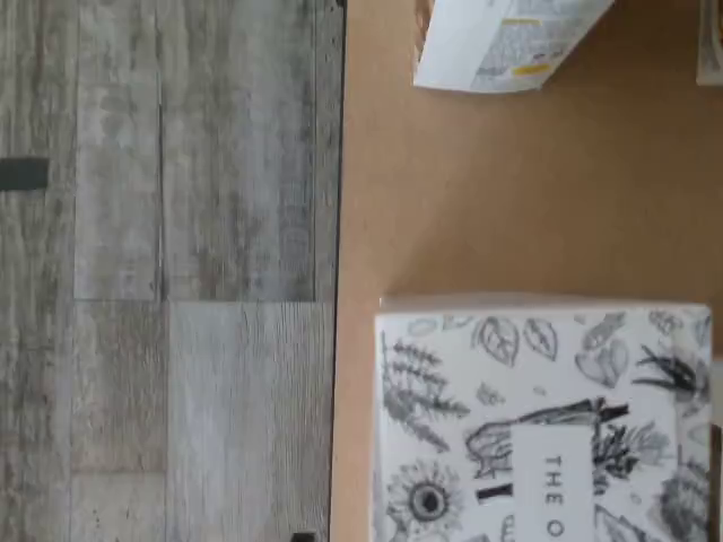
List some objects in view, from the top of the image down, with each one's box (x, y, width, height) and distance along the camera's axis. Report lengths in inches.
- white food package: [413, 0, 200, 94], 9.8 in
- white floral box: [372, 295, 340, 247], 5.0 in

